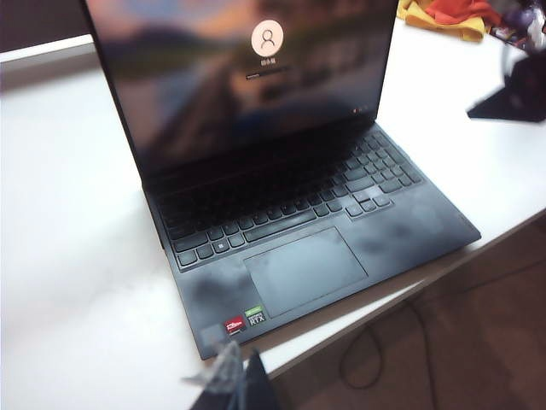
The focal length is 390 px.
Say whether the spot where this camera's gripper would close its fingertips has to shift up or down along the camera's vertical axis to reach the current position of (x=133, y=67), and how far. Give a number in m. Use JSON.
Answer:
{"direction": "up", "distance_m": 0.178}

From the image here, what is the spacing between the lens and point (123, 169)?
0.55m

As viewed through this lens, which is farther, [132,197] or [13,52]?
[13,52]

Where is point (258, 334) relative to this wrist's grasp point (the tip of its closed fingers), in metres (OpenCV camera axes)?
(-0.012, 0.090, 0.291)

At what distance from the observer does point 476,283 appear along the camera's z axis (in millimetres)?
1301

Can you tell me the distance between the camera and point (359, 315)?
42.1 cm

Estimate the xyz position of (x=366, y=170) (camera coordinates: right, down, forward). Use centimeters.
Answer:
(12.0, -5.0, 53.8)

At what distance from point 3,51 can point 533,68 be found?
80.1 centimetres

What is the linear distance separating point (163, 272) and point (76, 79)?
17.59 inches

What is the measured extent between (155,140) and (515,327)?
1.24m

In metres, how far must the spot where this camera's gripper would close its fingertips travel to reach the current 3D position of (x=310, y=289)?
0.33

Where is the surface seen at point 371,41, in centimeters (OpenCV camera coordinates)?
(11.8, -21.3, 50.4)

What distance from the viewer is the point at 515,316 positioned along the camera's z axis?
122.8 cm

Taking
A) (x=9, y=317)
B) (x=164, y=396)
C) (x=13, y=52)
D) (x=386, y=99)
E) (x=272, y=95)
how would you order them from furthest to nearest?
(x=13, y=52) → (x=386, y=99) → (x=272, y=95) → (x=9, y=317) → (x=164, y=396)

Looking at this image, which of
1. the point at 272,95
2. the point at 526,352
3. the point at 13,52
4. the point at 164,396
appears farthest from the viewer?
the point at 526,352

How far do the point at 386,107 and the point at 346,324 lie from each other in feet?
1.33

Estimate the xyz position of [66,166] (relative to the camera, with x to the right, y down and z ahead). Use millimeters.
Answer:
(-301, -55, 549)

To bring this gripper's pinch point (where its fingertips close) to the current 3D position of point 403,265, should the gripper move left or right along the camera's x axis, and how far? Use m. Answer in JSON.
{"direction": "right", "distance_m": 0.149}

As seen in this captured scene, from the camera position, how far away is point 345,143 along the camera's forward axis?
0.57m

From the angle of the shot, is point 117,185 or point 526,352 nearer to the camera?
point 117,185

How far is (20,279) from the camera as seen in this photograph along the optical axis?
0.43m

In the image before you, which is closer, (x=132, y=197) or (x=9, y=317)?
(x=9, y=317)

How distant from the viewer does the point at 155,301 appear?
422mm

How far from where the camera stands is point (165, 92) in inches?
16.75

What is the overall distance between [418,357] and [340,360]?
0.23m

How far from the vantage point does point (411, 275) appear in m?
0.45

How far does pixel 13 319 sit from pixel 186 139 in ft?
0.88
